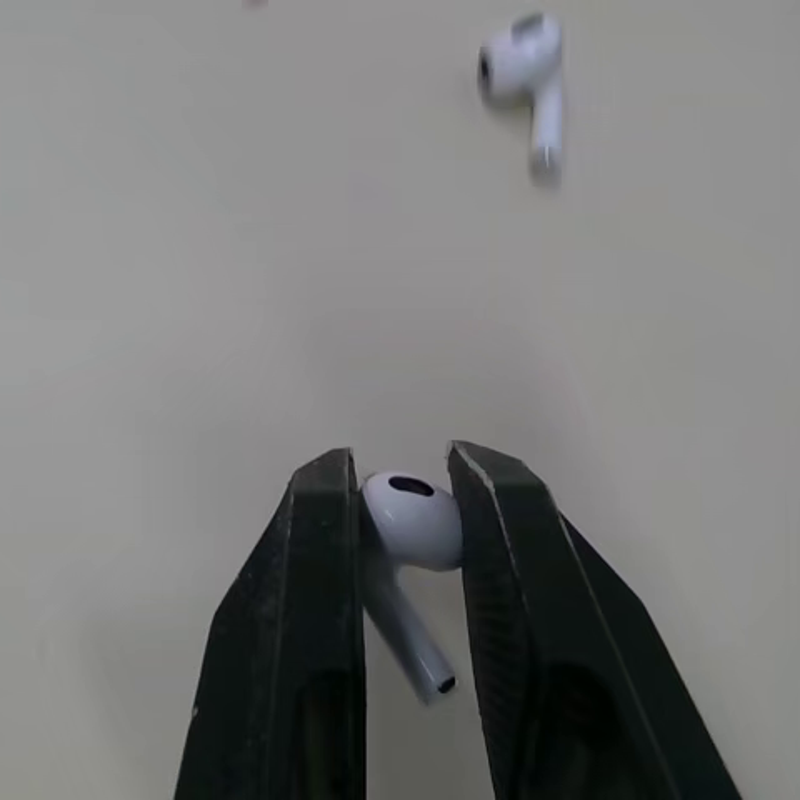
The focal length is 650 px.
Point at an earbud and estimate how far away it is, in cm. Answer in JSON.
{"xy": [520, 62], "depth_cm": 13.7}
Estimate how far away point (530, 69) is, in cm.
13.8
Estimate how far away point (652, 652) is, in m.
0.062
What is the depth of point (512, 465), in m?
0.084
